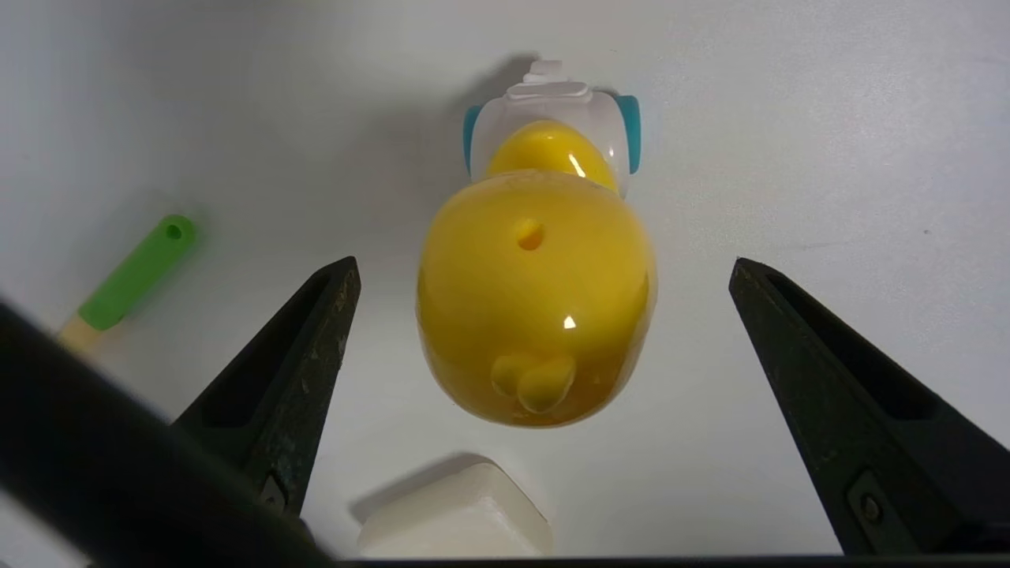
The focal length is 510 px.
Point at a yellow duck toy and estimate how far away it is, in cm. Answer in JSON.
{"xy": [538, 265], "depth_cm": 8.0}
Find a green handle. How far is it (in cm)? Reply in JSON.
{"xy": [166, 243], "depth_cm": 21.1}
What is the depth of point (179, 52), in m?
0.190
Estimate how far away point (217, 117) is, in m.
0.199
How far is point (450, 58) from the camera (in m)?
0.178
